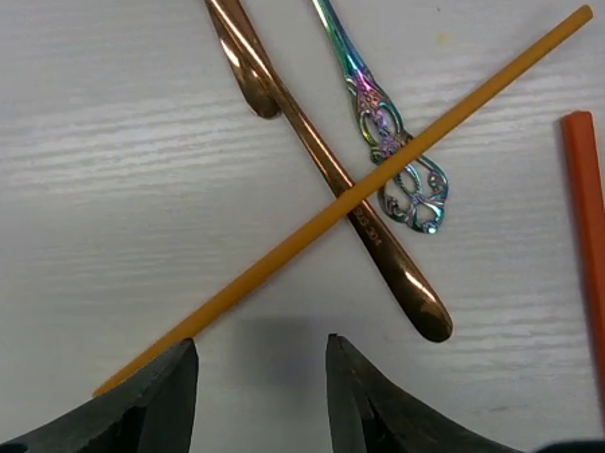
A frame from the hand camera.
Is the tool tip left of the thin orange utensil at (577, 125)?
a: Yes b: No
a
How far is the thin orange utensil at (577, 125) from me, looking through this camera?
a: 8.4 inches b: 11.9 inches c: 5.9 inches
c
